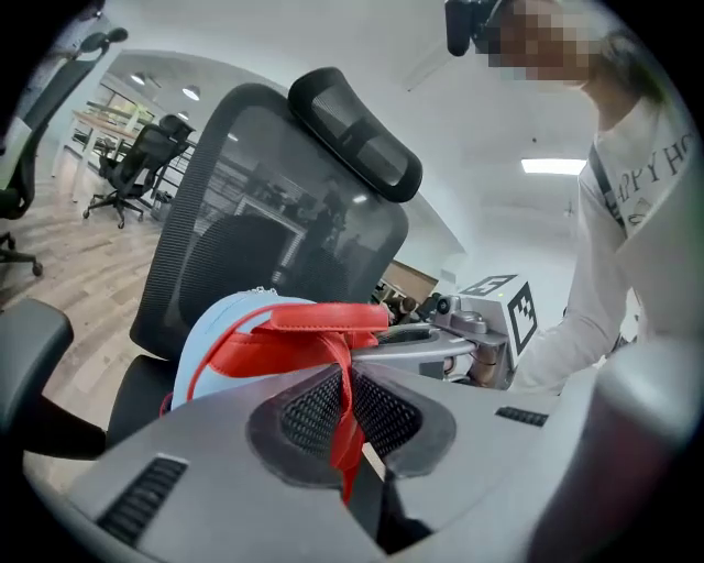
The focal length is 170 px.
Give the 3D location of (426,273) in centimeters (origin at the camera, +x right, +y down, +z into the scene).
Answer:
(176.7, -18.9, 363.4)

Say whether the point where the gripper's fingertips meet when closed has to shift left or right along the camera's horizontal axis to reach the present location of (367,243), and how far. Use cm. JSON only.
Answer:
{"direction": "right", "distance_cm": 3.6}

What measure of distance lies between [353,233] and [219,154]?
30.2 cm

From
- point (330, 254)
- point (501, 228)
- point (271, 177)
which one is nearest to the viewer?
point (271, 177)

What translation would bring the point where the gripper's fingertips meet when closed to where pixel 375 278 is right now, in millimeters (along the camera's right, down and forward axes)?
(60, -60, 324)

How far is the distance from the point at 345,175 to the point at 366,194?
6.7 cm

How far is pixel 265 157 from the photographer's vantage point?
0.233 meters

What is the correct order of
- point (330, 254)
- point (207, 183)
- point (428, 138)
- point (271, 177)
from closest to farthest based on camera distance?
1. point (207, 183)
2. point (271, 177)
3. point (330, 254)
4. point (428, 138)

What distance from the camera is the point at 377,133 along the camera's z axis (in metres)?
0.304

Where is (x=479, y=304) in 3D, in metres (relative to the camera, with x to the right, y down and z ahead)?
(0.120, 0.021, 0.131)

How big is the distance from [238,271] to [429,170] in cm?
287.0

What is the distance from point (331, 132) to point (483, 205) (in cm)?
376.6

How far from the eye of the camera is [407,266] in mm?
4221

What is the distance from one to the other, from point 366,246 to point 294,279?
18.9 cm

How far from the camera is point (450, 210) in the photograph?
2448 mm

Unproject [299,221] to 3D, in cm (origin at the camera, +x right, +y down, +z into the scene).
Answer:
(-9.6, -11.5, 30.2)

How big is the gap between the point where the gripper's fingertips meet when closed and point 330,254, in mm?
270

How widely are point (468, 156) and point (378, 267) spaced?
3316 millimetres

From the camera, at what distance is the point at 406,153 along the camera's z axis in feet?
1.122

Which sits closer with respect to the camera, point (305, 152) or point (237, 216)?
point (237, 216)

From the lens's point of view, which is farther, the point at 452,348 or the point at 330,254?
the point at 330,254

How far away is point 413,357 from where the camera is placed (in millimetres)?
107

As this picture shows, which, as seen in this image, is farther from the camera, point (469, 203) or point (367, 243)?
point (469, 203)

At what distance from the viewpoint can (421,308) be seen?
3101 mm

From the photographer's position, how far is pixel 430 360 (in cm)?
10.7

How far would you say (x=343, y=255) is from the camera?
36.9 cm
